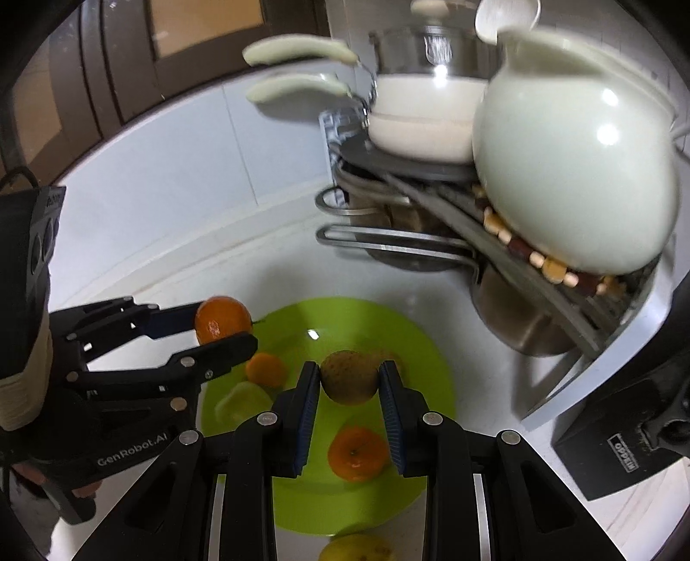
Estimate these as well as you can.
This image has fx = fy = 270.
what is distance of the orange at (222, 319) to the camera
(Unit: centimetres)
Roughly 14.3 centimetres
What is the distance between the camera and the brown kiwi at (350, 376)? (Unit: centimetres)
Roughly 11.2 centimetres
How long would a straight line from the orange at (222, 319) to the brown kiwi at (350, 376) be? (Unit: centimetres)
Roughly 8.3 centimetres
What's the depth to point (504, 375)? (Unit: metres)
Roughly 0.216 metres
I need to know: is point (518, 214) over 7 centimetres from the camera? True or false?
True
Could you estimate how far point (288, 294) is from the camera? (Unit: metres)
Roughly 0.319 metres
